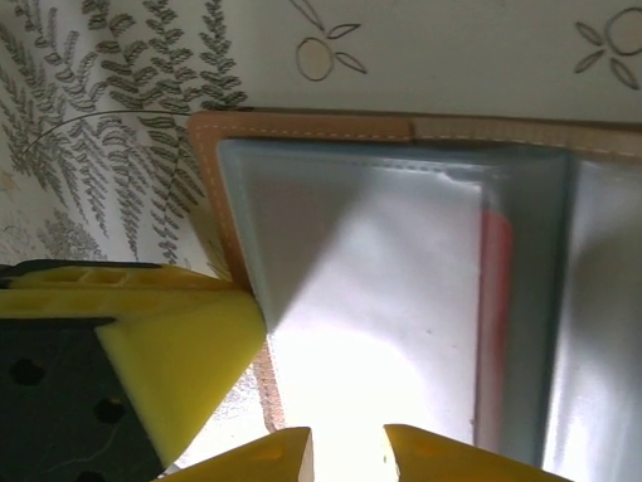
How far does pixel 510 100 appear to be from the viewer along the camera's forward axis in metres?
0.074

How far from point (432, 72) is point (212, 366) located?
0.080 meters

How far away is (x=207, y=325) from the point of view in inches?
4.51

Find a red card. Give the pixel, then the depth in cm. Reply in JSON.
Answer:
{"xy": [497, 262], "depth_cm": 7.4}

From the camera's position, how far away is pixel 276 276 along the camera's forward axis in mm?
115

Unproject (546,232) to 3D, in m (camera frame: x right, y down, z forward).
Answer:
(0.034, -0.001, 0.073)

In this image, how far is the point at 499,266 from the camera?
0.075m

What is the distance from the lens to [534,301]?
7.7 cm

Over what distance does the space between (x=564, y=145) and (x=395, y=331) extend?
4.6 centimetres

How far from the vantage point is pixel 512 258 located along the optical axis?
0.073 metres

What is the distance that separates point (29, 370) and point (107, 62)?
83 mm

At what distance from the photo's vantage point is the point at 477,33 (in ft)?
0.238

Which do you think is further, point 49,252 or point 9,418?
point 49,252

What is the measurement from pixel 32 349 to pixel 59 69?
0.095m

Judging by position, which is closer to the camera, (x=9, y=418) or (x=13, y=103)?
(x=9, y=418)

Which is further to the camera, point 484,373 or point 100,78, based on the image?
point 100,78

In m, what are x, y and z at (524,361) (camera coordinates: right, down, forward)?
(0.035, 0.021, 0.081)

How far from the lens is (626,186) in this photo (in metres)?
0.065
